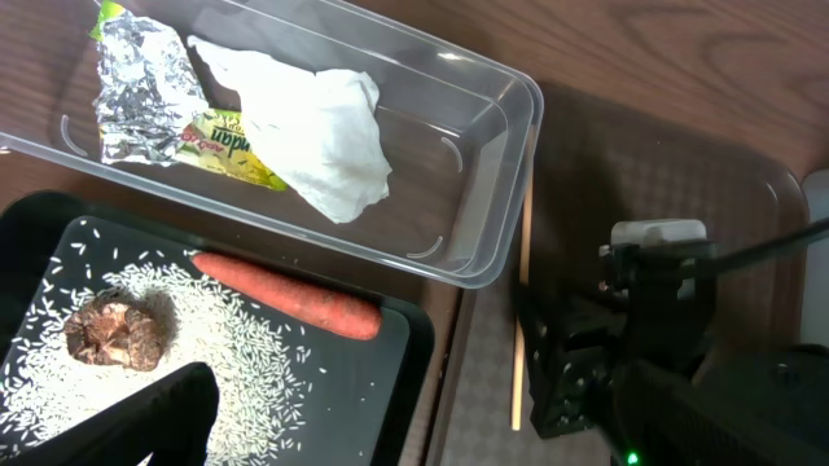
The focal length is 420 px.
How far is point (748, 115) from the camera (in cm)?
39.7
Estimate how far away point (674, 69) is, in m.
0.389
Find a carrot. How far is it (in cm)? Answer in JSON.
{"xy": [329, 310], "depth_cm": 28.3}
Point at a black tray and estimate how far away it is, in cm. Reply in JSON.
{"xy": [39, 220], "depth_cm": 26.4}
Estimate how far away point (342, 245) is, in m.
0.233
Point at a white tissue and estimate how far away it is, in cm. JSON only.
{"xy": [308, 124], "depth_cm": 29.0}
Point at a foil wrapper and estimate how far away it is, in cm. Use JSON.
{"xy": [150, 101], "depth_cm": 28.2}
